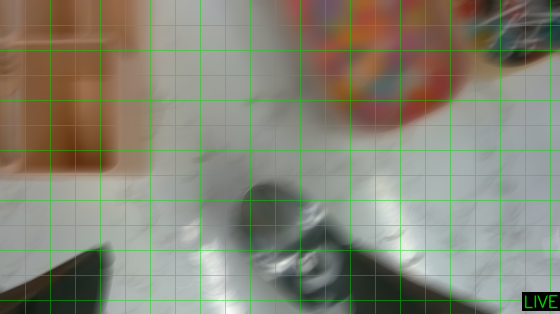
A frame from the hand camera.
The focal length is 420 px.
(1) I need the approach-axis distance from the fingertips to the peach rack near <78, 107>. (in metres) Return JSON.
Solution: {"value_m": 0.199}
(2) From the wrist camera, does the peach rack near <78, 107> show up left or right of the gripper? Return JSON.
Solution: {"value": "left"}
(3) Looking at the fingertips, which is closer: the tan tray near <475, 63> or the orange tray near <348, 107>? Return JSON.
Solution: {"value": "orange tray"}
